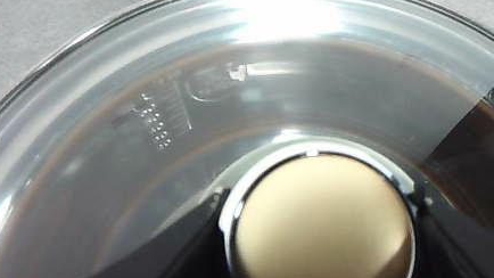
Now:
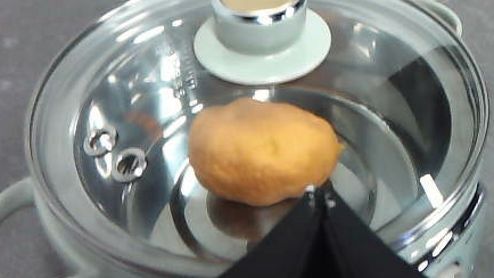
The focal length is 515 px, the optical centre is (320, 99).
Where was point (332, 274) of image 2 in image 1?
on the gripper
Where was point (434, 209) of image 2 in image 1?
out of view
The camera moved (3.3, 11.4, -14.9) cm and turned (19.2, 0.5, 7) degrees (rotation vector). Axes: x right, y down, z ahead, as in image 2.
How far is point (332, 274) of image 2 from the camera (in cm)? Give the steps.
Same point in image 1: it moves with the camera, so can't triangulate
Depth by eye ~ 10.0 cm
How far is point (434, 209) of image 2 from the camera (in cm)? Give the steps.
Same point in image 1: out of view, so can't triangulate
Depth by eye ~ 21.7 cm
